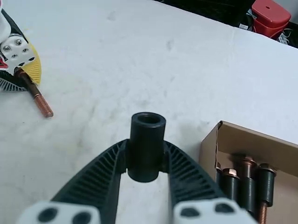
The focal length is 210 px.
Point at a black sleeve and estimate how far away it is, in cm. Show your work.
Location: (147, 146)
Edges: (142, 181), (150, 112)
Apparent span = √((150 − 142)² + (181 − 112)²) = 69 px
Physical span ≈ 4.3 cm
Distance = focal length × physical span ÷ apparent span = 210 × 4.3 ÷ 69 = 13.1 cm
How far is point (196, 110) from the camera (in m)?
0.285
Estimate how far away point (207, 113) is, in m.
0.287
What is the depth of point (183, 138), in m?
0.256
